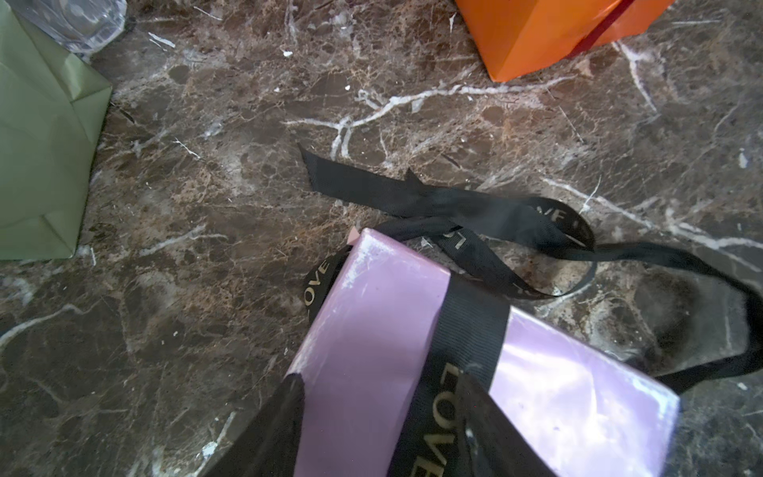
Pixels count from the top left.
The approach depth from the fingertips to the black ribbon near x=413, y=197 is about 12.1 centimetres.
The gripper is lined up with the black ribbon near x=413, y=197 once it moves 2.5 centimetres to the right and 2.6 centimetres up.
